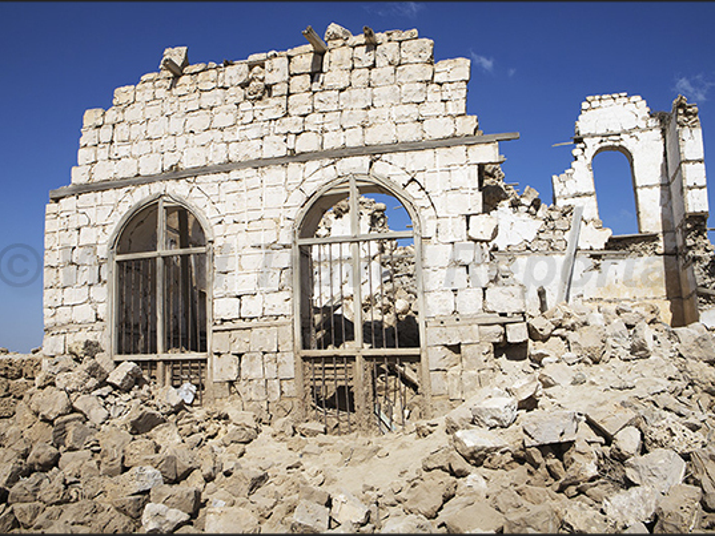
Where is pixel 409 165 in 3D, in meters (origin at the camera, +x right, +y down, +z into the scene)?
(0.68, -1.33, 7.47)

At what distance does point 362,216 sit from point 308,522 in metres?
8.66

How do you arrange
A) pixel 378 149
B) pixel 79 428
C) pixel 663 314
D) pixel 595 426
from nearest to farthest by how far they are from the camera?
pixel 595 426, pixel 79 428, pixel 378 149, pixel 663 314

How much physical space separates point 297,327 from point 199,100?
12.1 feet

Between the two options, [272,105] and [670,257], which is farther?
[670,257]

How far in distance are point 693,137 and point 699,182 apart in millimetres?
1150

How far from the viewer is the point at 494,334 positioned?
693 centimetres

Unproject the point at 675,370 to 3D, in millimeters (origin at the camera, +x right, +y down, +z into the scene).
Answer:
(3467, 1116, 6187)

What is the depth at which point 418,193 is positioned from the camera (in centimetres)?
739

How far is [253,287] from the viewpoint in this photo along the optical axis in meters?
7.75

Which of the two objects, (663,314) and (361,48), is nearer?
(361,48)

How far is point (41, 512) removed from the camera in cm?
538

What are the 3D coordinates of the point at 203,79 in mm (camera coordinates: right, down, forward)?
(-2259, -2770, 8512)

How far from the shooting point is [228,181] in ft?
26.7

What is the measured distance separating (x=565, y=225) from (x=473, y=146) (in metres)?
7.34

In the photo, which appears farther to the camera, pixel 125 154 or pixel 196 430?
pixel 125 154

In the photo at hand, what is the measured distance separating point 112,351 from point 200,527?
384 cm

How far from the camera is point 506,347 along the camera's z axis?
7092 mm

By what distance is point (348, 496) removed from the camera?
5.17 metres

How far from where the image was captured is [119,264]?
8.55m

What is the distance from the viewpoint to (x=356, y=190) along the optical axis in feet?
25.0

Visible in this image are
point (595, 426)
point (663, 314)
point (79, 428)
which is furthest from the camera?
point (663, 314)

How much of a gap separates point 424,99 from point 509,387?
3.85 m
